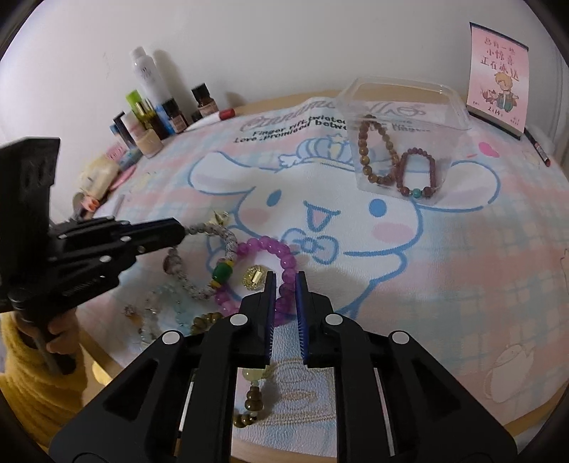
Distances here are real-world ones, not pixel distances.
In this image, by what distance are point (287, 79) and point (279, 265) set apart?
373 mm

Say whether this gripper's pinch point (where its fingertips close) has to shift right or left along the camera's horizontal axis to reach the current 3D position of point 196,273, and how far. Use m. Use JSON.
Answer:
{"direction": "left", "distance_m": 0.072}

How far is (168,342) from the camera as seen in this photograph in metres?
0.06

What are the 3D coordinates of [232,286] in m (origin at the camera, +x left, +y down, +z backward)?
(0.036, 0.042, -0.151)

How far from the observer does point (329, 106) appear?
26.8cm

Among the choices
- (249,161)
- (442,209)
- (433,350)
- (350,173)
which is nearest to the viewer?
(433,350)

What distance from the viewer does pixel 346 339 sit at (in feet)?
0.22

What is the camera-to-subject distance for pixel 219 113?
36.2 centimetres

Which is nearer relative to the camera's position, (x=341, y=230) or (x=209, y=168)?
(x=341, y=230)

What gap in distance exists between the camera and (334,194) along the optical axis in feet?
0.57

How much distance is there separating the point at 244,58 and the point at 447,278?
17.97 inches

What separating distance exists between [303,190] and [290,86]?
302 mm

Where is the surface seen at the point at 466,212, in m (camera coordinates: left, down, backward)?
(-0.151, -0.012, -0.133)

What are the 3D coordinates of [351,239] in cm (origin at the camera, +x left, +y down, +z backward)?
(-4.7, 0.9, -14.7)

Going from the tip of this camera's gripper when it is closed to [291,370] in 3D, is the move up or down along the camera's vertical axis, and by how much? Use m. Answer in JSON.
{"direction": "down", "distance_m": 0.044}

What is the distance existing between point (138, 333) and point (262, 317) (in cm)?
14.4

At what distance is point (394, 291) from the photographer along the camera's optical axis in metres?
0.12

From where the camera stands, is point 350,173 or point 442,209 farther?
point 350,173

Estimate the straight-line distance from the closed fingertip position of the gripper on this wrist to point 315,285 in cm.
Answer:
2.1

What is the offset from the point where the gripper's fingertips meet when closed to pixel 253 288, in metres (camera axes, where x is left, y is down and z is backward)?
(0.021, 0.004, -0.014)

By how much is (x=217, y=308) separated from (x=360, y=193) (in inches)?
5.47

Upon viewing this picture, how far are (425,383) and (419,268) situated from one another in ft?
0.30

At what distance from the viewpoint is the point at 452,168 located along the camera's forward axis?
16.5 centimetres

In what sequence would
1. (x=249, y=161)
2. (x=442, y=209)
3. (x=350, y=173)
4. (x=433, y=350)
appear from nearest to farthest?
(x=433, y=350) < (x=442, y=209) < (x=350, y=173) < (x=249, y=161)

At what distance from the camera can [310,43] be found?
0.28 metres

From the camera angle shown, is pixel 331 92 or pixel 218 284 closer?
pixel 218 284

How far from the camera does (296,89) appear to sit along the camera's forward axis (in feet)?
1.21
